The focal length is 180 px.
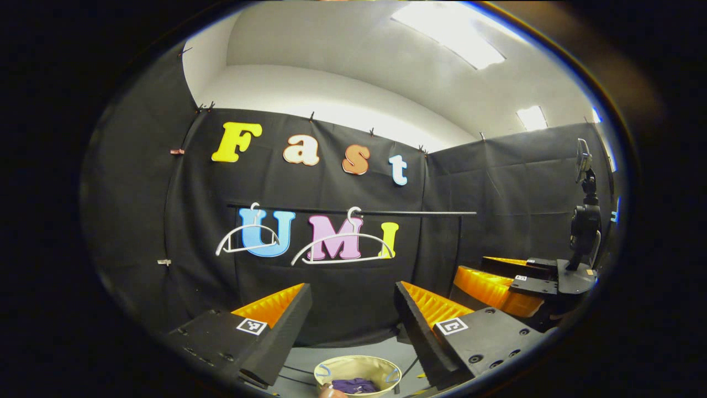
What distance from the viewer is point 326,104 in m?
1.542

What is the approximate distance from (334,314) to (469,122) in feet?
10.512

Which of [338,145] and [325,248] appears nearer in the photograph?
[325,248]

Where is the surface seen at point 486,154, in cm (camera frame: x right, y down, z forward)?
(101.9, -41.5, 101.4)

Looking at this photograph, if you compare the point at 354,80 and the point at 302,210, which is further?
the point at 354,80

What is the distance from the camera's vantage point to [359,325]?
38.70 inches

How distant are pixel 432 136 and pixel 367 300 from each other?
2.215 metres

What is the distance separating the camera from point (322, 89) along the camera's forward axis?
1578mm

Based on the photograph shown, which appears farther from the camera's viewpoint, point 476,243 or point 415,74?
point 415,74

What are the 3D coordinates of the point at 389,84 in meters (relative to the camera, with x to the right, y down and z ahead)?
(0.494, -1.830, 1.880)

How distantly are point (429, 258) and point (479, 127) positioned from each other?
252.2 cm

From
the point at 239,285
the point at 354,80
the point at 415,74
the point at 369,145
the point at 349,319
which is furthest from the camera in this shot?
the point at 354,80

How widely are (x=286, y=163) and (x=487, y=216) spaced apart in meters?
1.321

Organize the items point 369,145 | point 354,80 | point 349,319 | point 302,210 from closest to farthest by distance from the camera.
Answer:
1. point 302,210
2. point 349,319
3. point 369,145
4. point 354,80

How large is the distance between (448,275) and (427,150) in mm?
1340

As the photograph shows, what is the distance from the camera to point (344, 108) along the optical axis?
1.620 meters

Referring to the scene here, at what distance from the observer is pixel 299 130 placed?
107.9 cm

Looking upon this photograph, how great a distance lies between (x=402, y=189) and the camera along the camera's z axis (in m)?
1.317

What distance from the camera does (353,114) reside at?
164.6cm

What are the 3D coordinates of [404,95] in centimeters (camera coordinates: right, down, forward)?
(72.9, -174.1, 201.9)

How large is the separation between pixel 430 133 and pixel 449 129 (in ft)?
1.833

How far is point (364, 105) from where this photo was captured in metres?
1.735

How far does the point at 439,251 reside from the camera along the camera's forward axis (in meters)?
1.159
